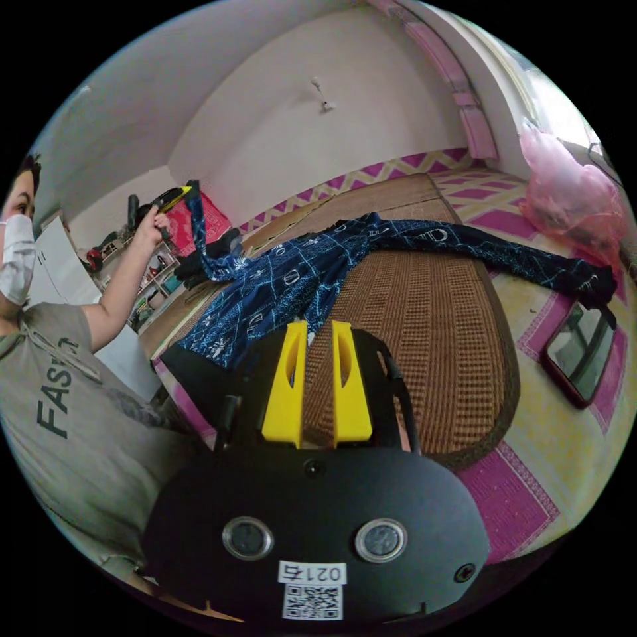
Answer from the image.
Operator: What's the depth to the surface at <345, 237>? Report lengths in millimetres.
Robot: Maybe 544 mm.
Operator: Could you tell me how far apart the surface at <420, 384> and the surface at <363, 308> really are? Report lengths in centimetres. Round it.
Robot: Somewhere around 15 cm.
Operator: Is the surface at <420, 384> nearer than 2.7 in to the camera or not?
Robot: No
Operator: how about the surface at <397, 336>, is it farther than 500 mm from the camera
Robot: No
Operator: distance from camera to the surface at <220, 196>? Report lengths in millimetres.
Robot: The depth is 2208 mm.
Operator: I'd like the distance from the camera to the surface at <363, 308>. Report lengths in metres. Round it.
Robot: Around 0.29 m.
